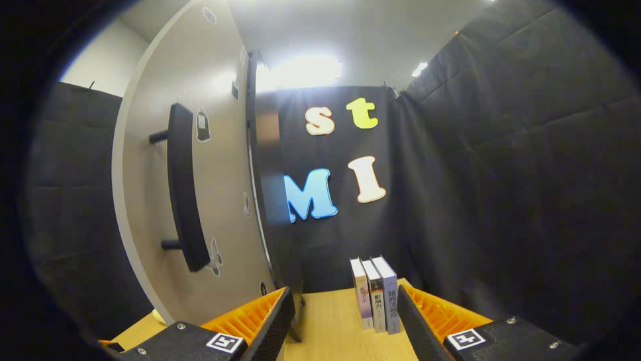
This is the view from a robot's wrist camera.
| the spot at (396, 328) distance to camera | 42 cm. |
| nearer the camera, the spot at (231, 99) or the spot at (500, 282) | The spot at (231, 99). |
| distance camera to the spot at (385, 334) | 43 cm. |
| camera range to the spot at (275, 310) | 10 cm. |
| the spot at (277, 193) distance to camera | 57 cm. |
